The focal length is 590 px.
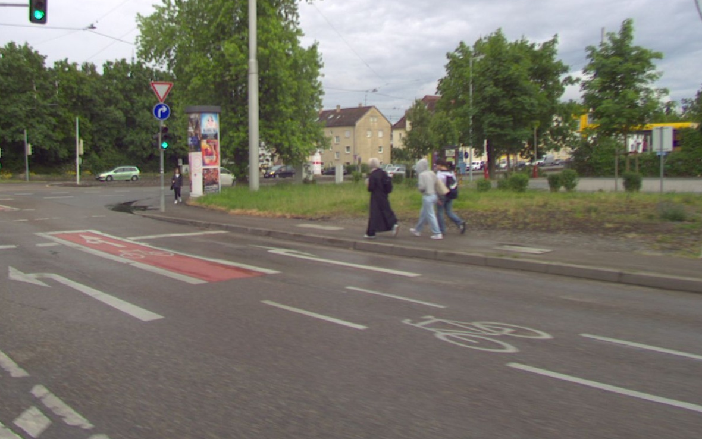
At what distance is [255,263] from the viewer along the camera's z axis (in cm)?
1031

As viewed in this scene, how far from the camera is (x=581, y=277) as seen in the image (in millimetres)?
8938

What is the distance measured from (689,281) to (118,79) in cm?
6542

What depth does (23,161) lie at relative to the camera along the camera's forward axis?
55.6m

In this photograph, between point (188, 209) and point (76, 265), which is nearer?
point (76, 265)

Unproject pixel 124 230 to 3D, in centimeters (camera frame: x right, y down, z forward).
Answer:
(-622, 33, 1566)

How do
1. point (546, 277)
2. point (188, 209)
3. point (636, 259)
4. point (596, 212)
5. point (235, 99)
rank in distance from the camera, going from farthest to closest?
point (235, 99), point (188, 209), point (596, 212), point (636, 259), point (546, 277)

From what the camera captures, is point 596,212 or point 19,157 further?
point 19,157

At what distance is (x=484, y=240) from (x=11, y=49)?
59.0m

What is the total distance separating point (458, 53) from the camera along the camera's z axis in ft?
162

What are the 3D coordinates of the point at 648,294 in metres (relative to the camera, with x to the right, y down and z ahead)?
(3.72, 0.91, 8.32)

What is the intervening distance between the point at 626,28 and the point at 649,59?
5.49ft

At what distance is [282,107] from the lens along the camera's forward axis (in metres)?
27.3

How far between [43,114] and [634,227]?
5521 centimetres

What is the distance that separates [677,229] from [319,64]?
76.6 ft

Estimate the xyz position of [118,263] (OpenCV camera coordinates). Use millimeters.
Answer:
(-4040, 767, 9903)

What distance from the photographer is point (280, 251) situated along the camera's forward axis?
11.9 m

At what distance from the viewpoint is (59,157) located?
184ft

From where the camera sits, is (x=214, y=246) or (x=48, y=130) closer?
(x=214, y=246)

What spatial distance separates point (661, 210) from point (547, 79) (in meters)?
36.1

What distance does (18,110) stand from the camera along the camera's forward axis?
52.3 m

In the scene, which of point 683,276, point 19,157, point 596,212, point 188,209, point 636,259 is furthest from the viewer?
point 19,157

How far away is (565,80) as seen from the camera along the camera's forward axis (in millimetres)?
49358
